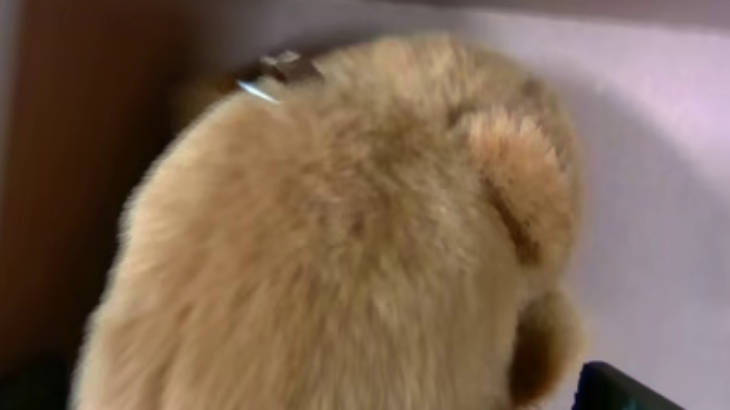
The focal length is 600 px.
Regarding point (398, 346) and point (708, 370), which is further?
point (708, 370)

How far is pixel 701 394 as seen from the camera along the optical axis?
0.124 meters

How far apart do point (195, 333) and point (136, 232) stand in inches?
0.60

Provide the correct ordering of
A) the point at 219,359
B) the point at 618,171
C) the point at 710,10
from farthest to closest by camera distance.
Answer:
the point at 618,171, the point at 710,10, the point at 219,359

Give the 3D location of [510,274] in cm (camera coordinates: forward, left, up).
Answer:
(8.4, -2.0, -0.9)

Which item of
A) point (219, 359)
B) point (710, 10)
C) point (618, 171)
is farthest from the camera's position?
point (618, 171)

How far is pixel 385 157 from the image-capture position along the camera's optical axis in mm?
81

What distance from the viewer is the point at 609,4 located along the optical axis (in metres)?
0.109

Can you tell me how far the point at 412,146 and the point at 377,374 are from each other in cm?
3.0

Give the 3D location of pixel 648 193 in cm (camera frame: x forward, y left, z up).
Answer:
(12.3, -5.7, 0.2)

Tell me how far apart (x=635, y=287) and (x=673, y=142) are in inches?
1.19

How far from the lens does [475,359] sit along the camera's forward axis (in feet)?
0.252

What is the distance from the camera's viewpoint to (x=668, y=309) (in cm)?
12.4

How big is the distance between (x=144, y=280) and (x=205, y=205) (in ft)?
0.038

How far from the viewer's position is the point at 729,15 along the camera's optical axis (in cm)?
10.6

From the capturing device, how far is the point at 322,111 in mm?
81

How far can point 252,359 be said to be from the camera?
0.230ft

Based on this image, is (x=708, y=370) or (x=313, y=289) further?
(x=708, y=370)

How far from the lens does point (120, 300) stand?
71mm

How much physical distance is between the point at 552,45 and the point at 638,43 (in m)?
0.016

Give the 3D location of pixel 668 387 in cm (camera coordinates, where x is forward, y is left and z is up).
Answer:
(12.6, -6.1, -3.7)
